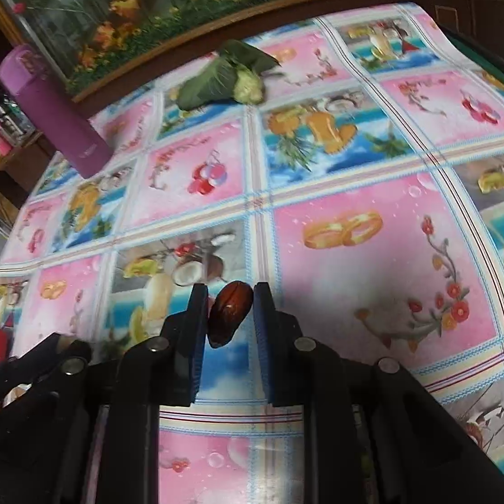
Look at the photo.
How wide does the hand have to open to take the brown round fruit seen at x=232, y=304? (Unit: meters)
about 0.014 m
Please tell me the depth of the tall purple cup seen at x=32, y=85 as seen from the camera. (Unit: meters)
about 0.259 m
